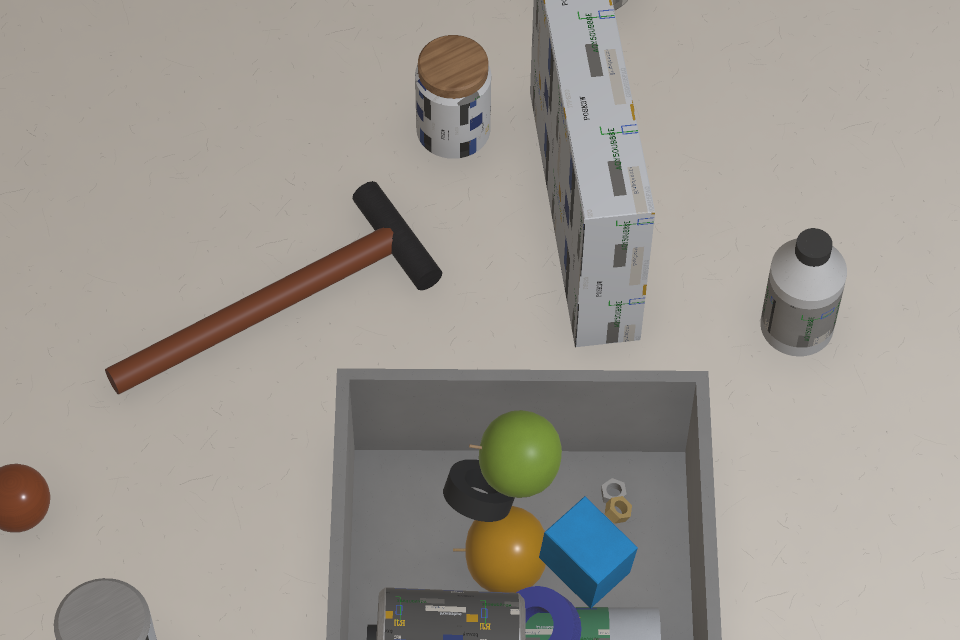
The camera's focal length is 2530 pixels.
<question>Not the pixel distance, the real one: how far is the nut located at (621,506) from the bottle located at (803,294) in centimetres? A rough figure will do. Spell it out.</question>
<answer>twenty-three centimetres</answer>
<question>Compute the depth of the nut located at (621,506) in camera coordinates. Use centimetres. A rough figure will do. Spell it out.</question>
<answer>two hundred ten centimetres</answer>
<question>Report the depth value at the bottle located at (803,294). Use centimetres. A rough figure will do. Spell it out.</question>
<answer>two hundred twelve centimetres</answer>
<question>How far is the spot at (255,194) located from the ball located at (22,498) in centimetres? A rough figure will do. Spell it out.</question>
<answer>thirty-eight centimetres</answer>
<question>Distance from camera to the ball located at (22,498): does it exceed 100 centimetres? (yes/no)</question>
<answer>yes</answer>
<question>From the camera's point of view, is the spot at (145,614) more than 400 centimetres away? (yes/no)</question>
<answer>no</answer>
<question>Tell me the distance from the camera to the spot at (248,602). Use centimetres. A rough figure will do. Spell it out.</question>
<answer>two hundred seven centimetres</answer>
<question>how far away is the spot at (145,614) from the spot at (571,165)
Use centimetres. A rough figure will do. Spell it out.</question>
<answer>fifty centimetres</answer>
